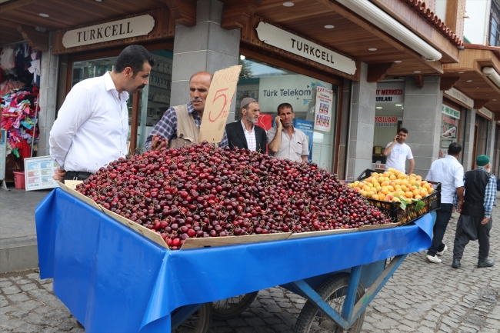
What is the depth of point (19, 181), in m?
7.871
